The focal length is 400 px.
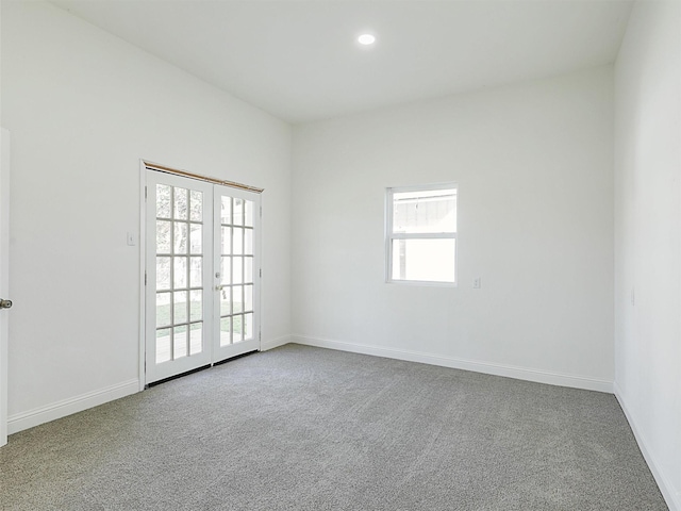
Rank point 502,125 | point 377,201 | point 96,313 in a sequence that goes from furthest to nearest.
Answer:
point 377,201, point 502,125, point 96,313

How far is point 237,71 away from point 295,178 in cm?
184

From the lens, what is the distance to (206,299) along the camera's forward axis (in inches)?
172

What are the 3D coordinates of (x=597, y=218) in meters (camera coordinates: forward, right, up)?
(3.81, 2.44, 0.35)

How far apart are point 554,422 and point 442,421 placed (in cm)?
86

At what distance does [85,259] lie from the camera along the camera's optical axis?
10.6 ft

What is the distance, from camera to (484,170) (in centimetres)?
438

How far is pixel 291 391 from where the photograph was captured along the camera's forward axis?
3707mm

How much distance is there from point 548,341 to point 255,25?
3962mm

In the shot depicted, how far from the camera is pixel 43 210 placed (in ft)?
9.70

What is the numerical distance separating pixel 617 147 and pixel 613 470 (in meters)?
2.69

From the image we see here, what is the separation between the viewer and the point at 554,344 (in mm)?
4020

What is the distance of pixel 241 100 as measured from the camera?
479cm

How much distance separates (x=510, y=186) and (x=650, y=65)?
1.82 metres

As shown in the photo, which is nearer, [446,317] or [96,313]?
[96,313]

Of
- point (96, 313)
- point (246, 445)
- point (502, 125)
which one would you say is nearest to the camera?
point (246, 445)

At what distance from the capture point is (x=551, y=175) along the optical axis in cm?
403

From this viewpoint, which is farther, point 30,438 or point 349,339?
point 349,339

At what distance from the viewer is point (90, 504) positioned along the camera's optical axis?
202cm

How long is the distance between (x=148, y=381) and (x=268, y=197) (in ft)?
8.55

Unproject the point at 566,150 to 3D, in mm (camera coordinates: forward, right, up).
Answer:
(3961, 2229, 1033)

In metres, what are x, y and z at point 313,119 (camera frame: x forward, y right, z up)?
(5.45, -0.37, 1.84)

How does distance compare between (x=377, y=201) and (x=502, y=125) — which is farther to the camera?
(x=377, y=201)
